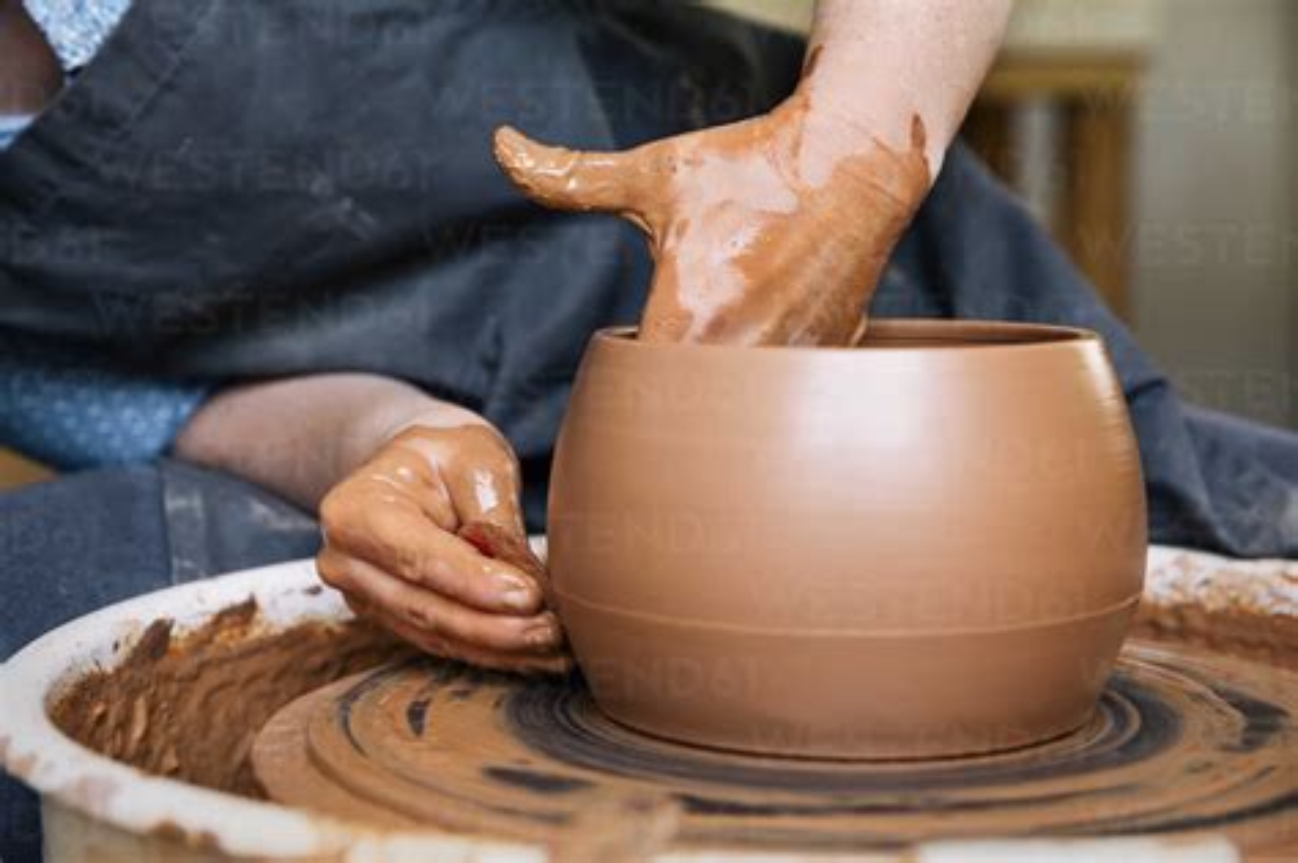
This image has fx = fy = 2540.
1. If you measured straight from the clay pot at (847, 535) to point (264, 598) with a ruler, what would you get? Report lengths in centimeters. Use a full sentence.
The estimated distance from point (264, 598) to the clay pot at (847, 535) is 35.3 centimetres.
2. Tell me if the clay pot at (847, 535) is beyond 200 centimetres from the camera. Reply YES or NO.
NO
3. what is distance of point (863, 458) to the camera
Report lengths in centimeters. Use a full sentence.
The camera sees point (863, 458) at a depth of 95.0 centimetres.
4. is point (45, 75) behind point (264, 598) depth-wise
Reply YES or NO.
YES
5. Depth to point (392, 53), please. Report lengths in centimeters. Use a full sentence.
Point (392, 53) lies at roughly 139.9 centimetres from the camera.
